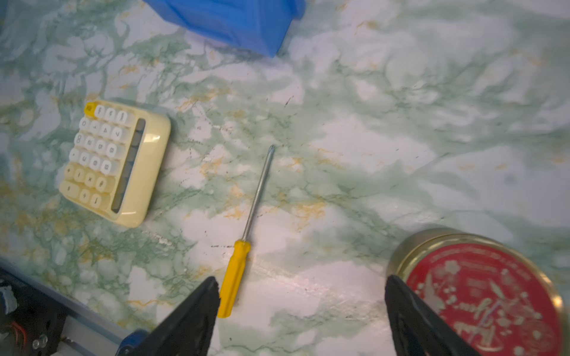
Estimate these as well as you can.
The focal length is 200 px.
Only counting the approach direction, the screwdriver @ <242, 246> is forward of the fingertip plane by 83 millimeters.
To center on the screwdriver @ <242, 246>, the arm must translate left.
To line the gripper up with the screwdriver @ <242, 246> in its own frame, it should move 52 millimeters to the left and 61 millimeters down.
